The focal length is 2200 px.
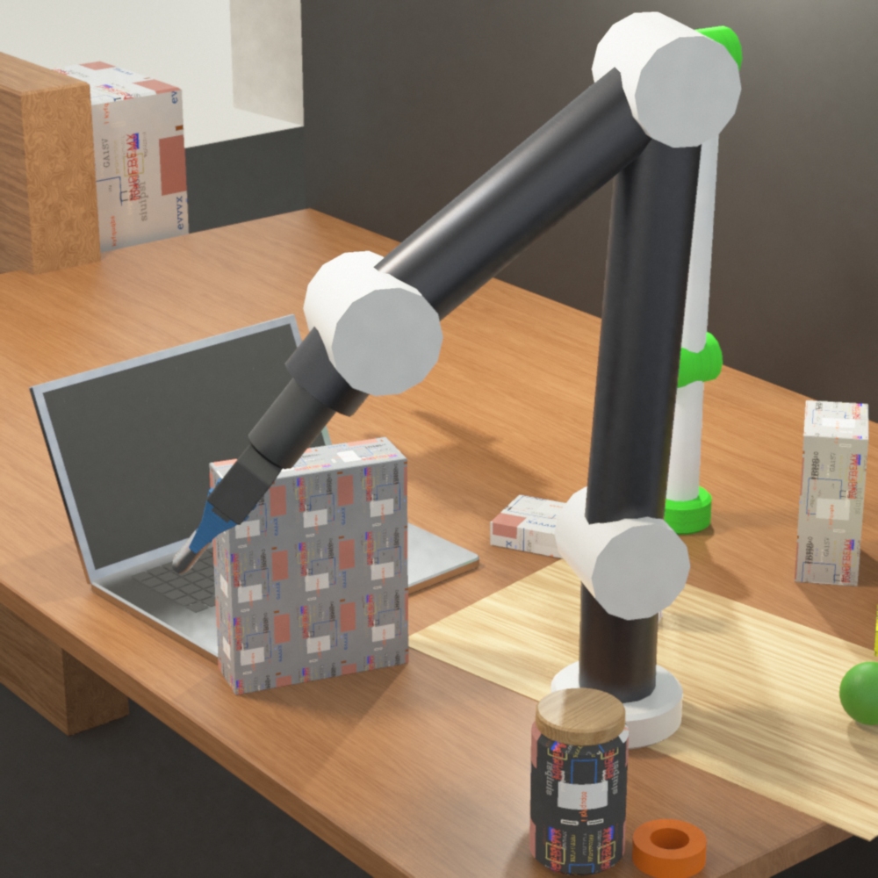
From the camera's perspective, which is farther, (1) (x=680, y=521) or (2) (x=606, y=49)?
(1) (x=680, y=521)

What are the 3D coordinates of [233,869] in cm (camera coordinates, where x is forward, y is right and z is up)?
(315.8, -29.4, -61.7)

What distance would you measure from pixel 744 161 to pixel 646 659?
982mm

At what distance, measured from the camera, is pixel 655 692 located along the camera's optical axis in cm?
197.1

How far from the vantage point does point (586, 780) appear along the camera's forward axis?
1.725 m

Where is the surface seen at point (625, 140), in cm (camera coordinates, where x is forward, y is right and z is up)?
(175.2, 14.8, 23.7)

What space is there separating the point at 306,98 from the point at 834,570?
1522mm

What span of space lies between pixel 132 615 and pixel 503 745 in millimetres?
446

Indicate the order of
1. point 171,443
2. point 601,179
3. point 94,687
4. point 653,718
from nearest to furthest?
point 601,179, point 653,718, point 171,443, point 94,687

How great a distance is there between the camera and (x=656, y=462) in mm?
1874

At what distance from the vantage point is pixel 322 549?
2021mm

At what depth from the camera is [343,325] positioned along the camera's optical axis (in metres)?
1.711

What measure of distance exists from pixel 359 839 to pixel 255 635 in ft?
0.913

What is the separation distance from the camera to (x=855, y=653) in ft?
6.937

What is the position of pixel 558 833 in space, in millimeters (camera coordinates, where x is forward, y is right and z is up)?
(1748, 95, -313)

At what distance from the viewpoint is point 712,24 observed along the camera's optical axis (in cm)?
273.1

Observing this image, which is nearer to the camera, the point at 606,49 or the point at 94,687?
the point at 606,49

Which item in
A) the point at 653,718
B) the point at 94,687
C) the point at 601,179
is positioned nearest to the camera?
the point at 601,179

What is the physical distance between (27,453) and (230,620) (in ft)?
2.147

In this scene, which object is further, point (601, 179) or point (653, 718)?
point (653, 718)

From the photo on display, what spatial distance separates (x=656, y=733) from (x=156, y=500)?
63.2 cm

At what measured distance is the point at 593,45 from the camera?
9.554 feet

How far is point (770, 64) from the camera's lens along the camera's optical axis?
2669 mm
